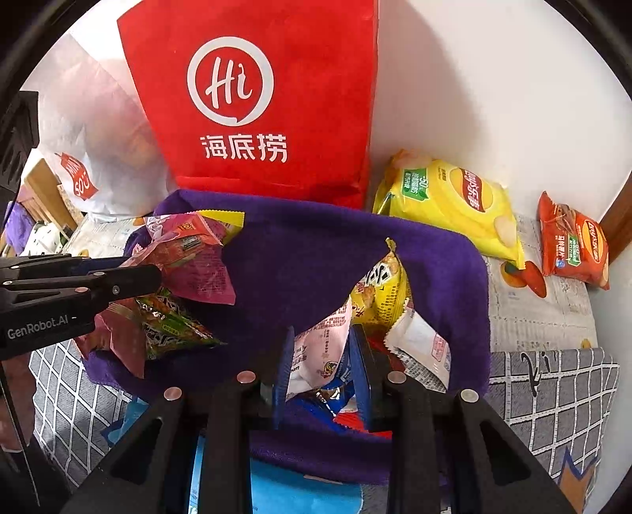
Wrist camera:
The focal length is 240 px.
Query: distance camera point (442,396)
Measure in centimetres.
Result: 6.8
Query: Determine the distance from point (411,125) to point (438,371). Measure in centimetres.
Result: 25.6
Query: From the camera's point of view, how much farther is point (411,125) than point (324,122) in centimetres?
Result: 7.9
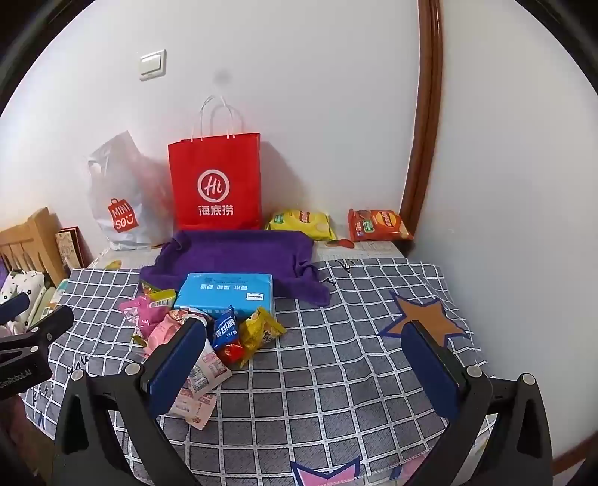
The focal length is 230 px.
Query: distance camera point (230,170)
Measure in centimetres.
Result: 49.5
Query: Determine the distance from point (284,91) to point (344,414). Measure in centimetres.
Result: 68.6
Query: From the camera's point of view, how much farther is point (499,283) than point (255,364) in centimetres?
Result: 5.3
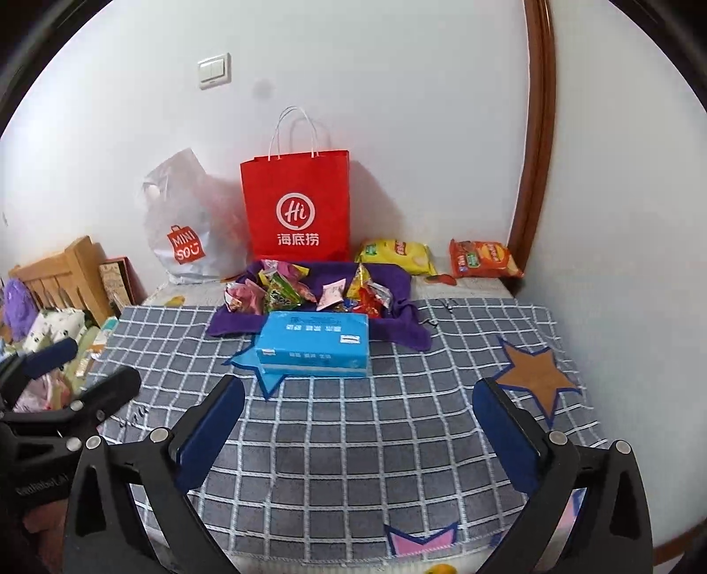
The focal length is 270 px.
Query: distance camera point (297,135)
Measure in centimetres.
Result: 53.6
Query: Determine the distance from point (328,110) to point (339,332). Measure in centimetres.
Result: 49.0
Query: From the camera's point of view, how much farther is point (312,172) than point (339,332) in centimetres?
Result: 11.6
